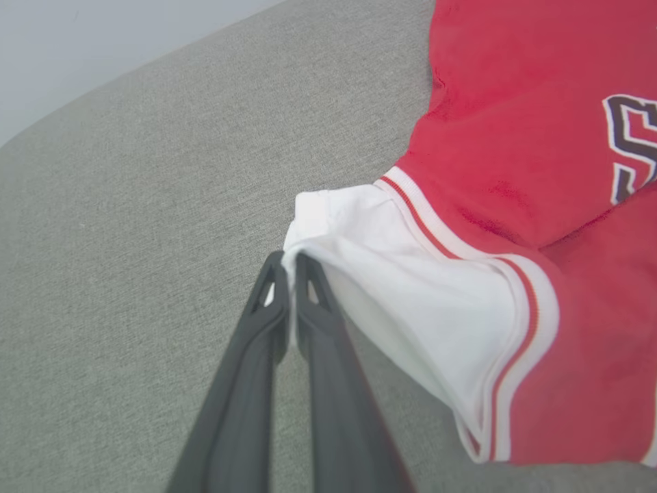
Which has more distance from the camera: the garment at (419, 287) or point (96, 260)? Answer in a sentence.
Point (96, 260) is the more distant one.
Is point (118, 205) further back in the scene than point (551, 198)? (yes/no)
Yes
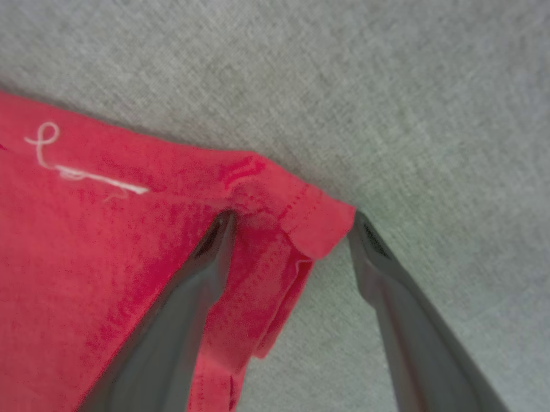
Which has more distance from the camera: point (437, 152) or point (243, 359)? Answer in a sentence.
Point (243, 359) is the more distant one.
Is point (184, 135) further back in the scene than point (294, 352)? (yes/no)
No
